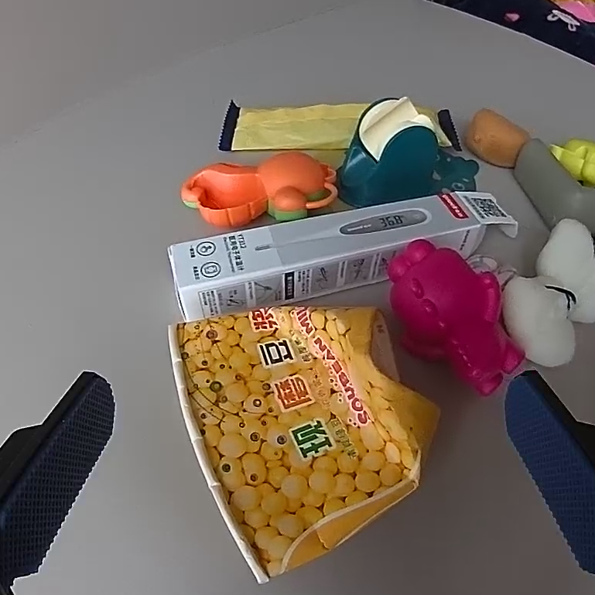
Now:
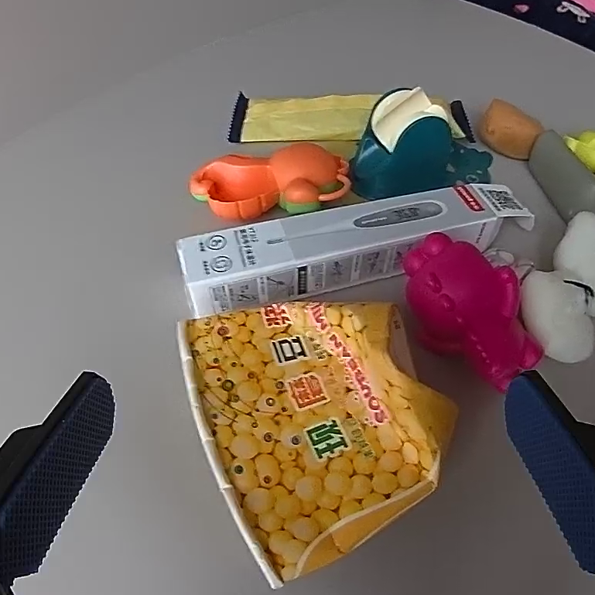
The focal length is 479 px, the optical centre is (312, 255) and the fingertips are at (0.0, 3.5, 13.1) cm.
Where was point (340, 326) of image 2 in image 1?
[324, 329]
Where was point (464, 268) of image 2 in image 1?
[447, 273]
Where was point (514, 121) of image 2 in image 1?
[501, 130]
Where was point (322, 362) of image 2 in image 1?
[307, 365]
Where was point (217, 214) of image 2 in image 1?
[207, 221]
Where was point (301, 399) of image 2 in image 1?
[287, 400]
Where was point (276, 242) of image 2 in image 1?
[264, 248]
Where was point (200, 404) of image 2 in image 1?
[189, 404]
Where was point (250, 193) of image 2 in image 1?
[239, 200]
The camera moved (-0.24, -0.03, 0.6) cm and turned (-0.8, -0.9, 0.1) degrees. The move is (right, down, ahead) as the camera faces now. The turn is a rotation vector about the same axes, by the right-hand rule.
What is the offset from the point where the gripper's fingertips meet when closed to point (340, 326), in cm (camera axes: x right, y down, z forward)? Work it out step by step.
In image 1: (324, 329)
Lens distortion: small
Without the rotation = (324, 329) rotated by (0.8, 0.9, -0.1) degrees = (332, 322)
Disparity in x = 332 - 340 = -8 px, too small to triangulate
Depth ≈ 15.8 cm
Right of the camera = (x - centre x) × depth / focal length = (340 - 312) × 15.8 / 479 = 0.9 cm
Down from the camera = (y - centre y) × depth / focal length = (326 - 255) × 15.8 / 479 = 2.3 cm
Offset = (right, down, depth) - fingertips = (0.9, 2.3, 15.8) - (0.0, 3.5, 13.1) = (0.9, -1.2, 2.7) cm
Would closing now pinch that exact spot? no
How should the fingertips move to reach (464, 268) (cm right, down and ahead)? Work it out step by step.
In image 1: (447, 273)
Lens distortion: too large to triangulate
Depth ≈ 17.1 cm
Right of the camera ≈ 5.7 cm
Down from the camera ≈ 0.5 cm
Offset = (right, down, depth) - fingertips = (5.7, 0.5, 17.1) - (0.0, 3.5, 13.1) = (5.7, -3.0, 4.0) cm
Would closing now pinch that exact spot? no
